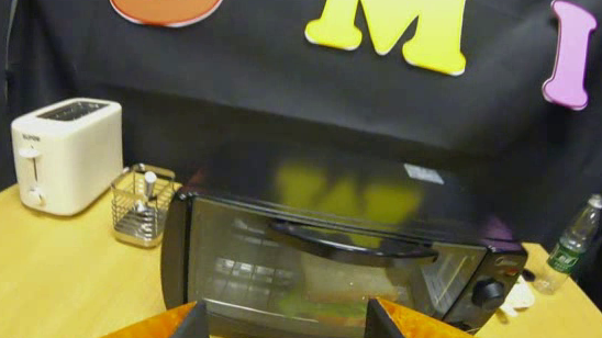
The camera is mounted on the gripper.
Depth difference? point (x=545, y=109) vs. point (x=321, y=160). (in centimeters)
Answer: 19.6 centimeters.
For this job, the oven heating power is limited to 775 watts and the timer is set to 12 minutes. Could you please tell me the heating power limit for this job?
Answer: The heating power limit is 775 watts.
How far from the camera would you say point (x=242, y=101) is in centimeters?
Answer: 62.4 centimeters.
i need the depth for point (x=509, y=266)
(in centimeters)
Answer: 26.1 centimeters.
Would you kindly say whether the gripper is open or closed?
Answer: The gripper is open.
I need to know: is the white toaster at (x=67, y=154) nearer the camera than the black electric oven at (x=323, y=270) is? (Y/N)
Answer: N.
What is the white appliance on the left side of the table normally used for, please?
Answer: Toasting slices of bread.
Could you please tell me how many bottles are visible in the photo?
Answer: There is one bottle visible.
